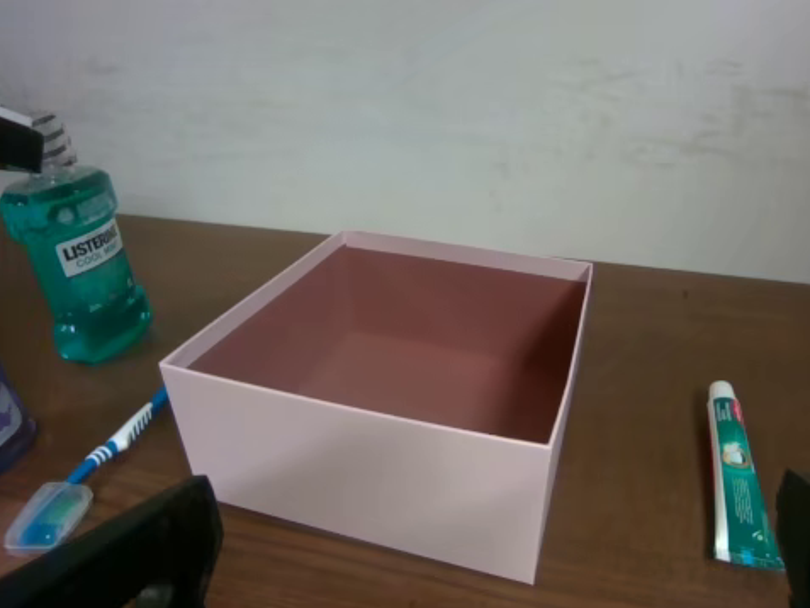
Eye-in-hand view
the teal Listerine mouthwash bottle located at (56, 206) vs the container located at (371, 389) closer to fingers: The container
L/R of the toothpaste tube located at (748, 549) w.r.t. gripper: Right
Wrist image vertical direction from the gripper's centerline for the toothpaste tube located at (748, 549): Down
the toothpaste tube located at (748, 549) distance along gripper axis: 13.3 centimetres
